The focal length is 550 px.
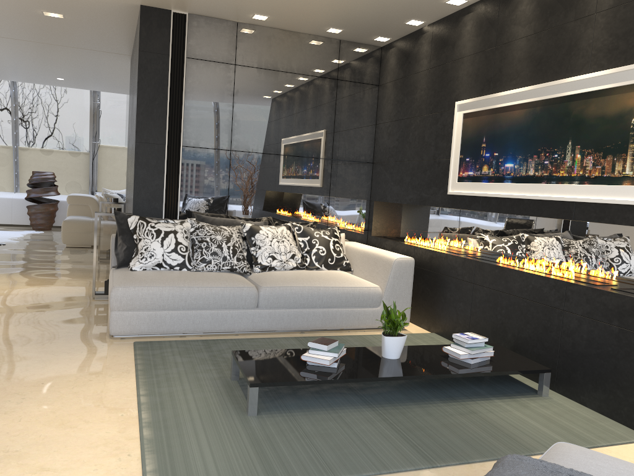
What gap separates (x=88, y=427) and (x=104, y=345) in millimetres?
1401

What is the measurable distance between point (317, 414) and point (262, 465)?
2.11ft

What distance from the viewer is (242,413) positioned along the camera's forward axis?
2981 mm

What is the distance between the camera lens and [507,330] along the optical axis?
4.12 metres

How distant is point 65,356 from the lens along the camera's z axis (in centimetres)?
375

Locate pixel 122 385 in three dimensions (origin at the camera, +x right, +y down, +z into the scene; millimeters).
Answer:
(-1165, 886, 3295)

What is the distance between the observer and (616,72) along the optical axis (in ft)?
10.8

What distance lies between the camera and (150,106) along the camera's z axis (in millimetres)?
5420

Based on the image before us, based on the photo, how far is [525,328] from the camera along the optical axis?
12.9ft

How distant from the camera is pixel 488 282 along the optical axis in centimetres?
435

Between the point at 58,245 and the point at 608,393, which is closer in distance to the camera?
the point at 608,393

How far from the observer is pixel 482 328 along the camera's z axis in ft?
14.4

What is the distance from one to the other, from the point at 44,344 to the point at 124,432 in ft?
5.37

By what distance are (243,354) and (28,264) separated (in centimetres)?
516

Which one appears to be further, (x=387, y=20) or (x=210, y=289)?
(x=387, y=20)

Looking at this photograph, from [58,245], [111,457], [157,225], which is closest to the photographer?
[111,457]

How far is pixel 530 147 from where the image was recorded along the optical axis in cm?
394

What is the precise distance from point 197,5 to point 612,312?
14.3 ft

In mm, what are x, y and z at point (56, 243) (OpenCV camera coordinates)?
(-4581, 92, 9638)

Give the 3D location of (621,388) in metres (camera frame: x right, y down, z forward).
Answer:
(1.77, 0.88, 3.19)

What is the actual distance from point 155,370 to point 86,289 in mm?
2852

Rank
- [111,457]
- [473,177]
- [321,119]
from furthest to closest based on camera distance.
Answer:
[321,119] → [473,177] → [111,457]

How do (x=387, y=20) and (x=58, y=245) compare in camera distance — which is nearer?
(x=387, y=20)
